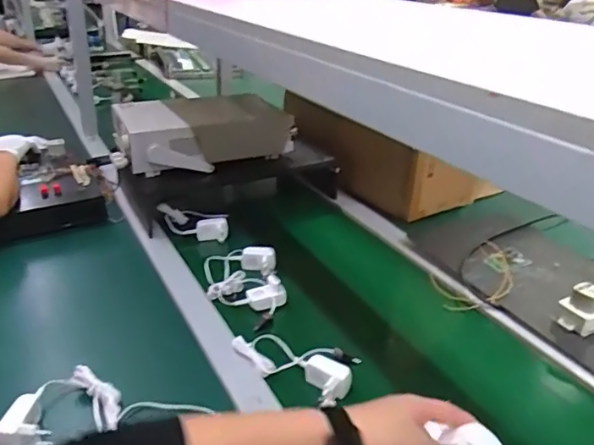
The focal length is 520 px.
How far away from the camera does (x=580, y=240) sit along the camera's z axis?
1.144 metres

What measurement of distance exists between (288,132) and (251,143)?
3.37 inches

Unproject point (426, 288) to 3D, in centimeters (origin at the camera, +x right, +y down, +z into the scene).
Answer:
(29.6, 15.0, 123.3)

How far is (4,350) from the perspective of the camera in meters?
1.044

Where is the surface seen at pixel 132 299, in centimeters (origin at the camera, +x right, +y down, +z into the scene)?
(-34.1, 15.9, 108.9)

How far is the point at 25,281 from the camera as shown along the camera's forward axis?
1002 millimetres

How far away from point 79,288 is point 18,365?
0.200 m

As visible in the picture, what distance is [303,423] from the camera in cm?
44.2

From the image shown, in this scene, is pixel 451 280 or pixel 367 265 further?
pixel 367 265

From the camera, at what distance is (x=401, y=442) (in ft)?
1.576

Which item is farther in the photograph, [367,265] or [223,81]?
[223,81]

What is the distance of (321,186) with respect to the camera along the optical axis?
121.4cm

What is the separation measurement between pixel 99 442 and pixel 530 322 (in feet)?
2.295

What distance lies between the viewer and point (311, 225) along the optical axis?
3.838 ft

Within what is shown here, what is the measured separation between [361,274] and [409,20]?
1.944 feet

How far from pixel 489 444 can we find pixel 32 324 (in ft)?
2.925

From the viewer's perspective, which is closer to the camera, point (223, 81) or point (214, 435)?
point (214, 435)

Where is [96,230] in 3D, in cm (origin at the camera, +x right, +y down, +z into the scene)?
(-40.4, 1.5, 104.8)

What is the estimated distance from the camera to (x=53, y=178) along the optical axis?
1099 mm

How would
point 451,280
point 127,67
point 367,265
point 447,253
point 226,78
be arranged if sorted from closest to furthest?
point 451,280, point 447,253, point 367,265, point 226,78, point 127,67

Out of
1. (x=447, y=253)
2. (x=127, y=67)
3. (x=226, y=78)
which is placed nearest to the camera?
(x=447, y=253)

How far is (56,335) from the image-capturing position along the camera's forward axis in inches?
41.99

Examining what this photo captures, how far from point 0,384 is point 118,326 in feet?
0.810
